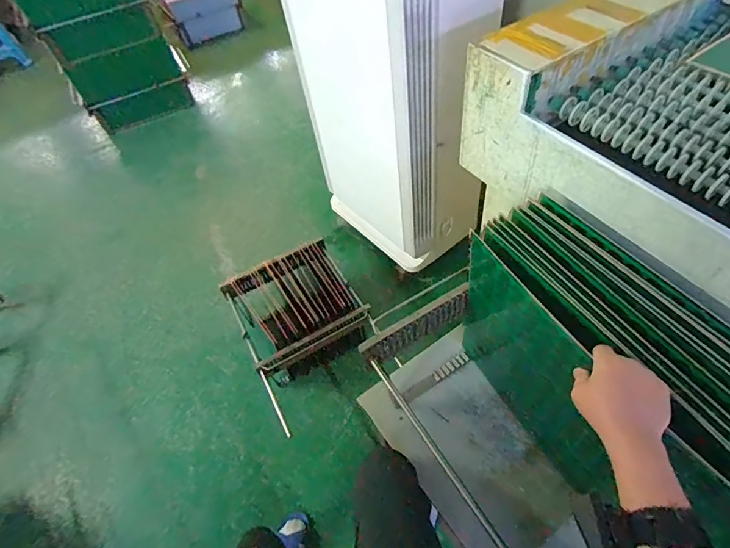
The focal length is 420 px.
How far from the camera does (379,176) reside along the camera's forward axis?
1844mm

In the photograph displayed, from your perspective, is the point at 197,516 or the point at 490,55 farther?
the point at 197,516

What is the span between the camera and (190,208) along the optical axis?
8.052 ft

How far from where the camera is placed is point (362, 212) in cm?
197.5

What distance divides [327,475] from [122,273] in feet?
4.943

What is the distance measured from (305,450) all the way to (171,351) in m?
0.747

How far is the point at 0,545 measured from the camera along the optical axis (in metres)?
1.390

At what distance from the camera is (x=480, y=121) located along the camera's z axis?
83.3 cm

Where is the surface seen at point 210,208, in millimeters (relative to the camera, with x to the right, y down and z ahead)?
(-844, -362, 2390)

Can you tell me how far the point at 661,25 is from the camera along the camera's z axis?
32.45 inches

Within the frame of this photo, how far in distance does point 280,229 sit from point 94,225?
1136 millimetres

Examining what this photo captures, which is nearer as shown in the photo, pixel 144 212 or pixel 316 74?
pixel 316 74

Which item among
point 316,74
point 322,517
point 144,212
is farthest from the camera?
point 144,212

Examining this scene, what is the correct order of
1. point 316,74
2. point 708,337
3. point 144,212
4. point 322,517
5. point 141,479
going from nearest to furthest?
point 708,337 < point 322,517 < point 141,479 < point 316,74 < point 144,212

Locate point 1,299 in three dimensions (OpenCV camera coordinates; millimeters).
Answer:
(-1806, 126, 2244)

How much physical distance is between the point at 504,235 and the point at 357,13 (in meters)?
1.184

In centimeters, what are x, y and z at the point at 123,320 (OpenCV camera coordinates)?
(-108.6, 21.1, 199.6)

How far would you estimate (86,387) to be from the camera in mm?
1747

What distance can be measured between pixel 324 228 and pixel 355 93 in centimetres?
75.2

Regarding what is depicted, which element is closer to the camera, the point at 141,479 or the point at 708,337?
the point at 708,337

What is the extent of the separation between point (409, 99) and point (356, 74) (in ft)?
1.809

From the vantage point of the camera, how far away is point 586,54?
731mm

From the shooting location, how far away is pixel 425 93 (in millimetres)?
1195
